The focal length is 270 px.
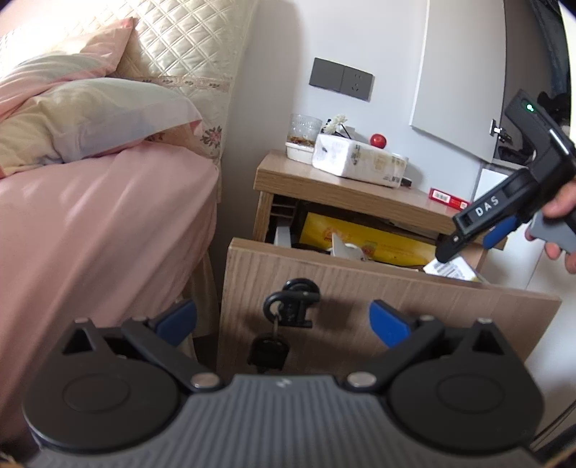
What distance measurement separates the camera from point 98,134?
25.6 centimetres

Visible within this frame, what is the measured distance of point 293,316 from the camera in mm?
146

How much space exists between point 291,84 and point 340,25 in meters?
0.240

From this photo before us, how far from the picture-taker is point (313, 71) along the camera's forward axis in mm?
604

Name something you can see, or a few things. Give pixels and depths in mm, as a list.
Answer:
- key (268, 351): 156 mm
- black lock (293, 304): 143 mm

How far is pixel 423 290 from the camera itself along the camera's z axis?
0.165 metres

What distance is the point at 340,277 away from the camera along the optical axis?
0.522 feet

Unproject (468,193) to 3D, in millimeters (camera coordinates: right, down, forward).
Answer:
(620, -159, 745)

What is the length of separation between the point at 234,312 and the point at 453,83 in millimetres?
858

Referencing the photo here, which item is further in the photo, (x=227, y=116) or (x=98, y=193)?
(x=227, y=116)

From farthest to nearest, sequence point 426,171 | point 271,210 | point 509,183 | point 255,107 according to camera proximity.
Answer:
1. point 426,171
2. point 255,107
3. point 271,210
4. point 509,183

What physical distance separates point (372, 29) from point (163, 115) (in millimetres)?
632

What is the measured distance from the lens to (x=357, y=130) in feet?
2.206

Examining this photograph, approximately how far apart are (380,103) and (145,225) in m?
0.680

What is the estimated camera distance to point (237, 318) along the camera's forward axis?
0.170 m

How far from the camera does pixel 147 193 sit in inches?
9.89

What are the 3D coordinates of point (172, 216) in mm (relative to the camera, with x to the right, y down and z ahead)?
(-137, -28, 300)

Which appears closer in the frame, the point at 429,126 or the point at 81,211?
the point at 81,211
